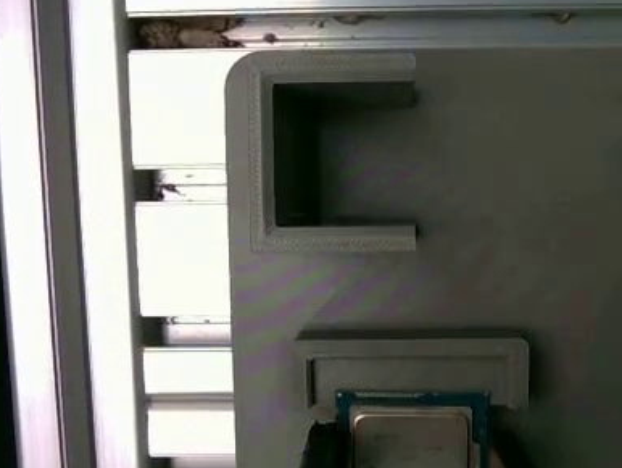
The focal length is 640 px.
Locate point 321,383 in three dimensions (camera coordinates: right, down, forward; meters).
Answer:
(0.003, 0.037, 0.159)

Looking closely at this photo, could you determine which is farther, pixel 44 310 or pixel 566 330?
pixel 44 310

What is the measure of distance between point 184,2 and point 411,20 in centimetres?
6.0

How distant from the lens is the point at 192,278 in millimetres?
179

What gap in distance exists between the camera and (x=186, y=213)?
0.177 m

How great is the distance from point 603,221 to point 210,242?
0.104 metres

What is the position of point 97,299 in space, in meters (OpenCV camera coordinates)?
(-0.058, 0.018, 0.183)

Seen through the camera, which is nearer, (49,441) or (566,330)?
(566,330)

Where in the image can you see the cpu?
(408, 463)

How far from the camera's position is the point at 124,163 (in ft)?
0.585

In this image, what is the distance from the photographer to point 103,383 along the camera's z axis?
7.25 inches

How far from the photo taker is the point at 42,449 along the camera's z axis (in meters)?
0.186

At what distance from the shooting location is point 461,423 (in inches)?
5.94

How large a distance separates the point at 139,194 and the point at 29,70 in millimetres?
43

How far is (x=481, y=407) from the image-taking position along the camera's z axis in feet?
0.500

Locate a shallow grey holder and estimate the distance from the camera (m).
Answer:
(411, 354), 0.154 m

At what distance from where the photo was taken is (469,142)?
0.160 metres

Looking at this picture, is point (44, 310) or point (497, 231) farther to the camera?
point (44, 310)

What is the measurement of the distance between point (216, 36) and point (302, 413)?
102 mm
